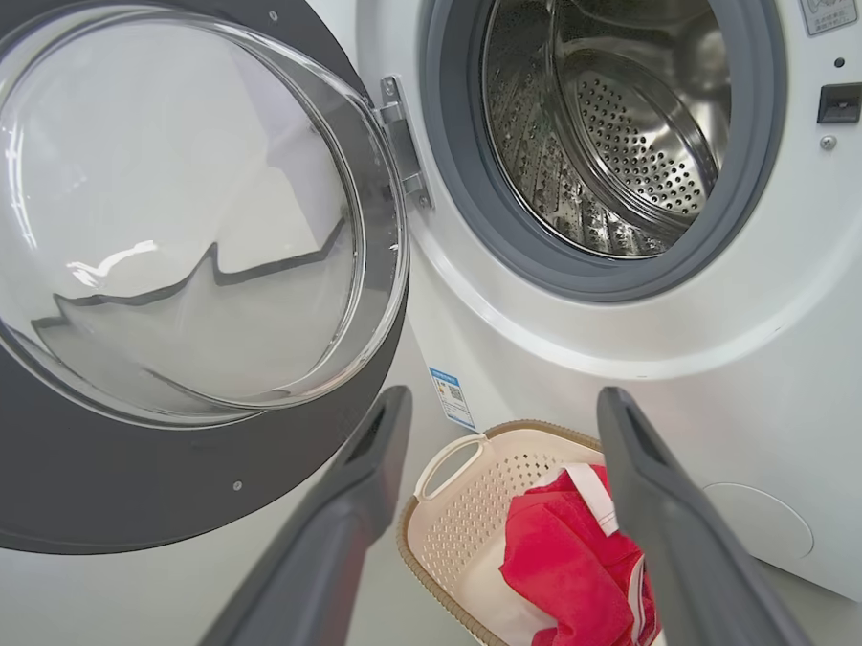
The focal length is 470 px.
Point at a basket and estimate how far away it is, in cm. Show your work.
Pixel: (453, 519)
Edge pixels: (461, 623), (523, 421)
Size in pixels = sqrt((523 - 461)^2 + (623 - 421)^2) = 211 px
Physical size: about 22.2 cm
Distance = focal length * physical size / size in pixels = 470 * 22.2 / 211 = 49.5 cm
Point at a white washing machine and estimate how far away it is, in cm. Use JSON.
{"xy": [678, 182], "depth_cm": 68.2}
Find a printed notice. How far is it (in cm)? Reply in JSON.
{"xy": [449, 389], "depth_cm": 73.1}
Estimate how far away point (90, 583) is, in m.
0.713
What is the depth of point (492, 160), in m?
0.531
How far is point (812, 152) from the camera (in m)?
0.282
